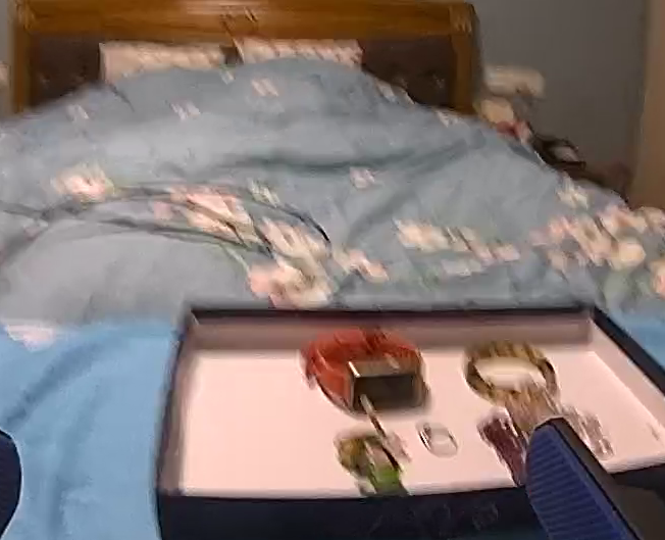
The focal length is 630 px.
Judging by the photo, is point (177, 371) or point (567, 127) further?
point (567, 127)

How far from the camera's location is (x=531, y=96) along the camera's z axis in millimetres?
2498

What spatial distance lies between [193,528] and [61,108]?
6.143ft

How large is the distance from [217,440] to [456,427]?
135 mm

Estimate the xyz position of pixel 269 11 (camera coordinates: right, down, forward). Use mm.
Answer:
(-223, -970, 2215)

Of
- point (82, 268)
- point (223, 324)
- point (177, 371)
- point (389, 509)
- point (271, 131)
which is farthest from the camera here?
point (271, 131)

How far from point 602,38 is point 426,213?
185.5 cm

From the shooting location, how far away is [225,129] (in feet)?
4.470

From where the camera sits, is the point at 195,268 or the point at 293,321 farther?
the point at 195,268

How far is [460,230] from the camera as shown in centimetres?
107.7

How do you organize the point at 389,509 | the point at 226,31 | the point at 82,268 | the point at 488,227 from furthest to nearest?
the point at 226,31 → the point at 488,227 → the point at 82,268 → the point at 389,509

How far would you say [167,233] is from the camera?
720 mm

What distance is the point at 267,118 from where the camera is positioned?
64.31 inches

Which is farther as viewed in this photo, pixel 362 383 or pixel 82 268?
pixel 82 268

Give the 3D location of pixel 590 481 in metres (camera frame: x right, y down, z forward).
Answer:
(0.042, 0.034, 0.092)

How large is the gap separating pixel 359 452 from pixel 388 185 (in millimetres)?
986

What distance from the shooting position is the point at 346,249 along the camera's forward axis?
95.6cm

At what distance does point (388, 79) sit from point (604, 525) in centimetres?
234.3

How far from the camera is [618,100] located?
253.4 centimetres

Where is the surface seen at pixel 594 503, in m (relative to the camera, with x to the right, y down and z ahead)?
(0.042, 0.036, 0.088)

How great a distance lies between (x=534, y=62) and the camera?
2444 mm

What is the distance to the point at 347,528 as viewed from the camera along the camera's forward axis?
10.06 inches

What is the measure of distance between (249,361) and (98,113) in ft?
5.449
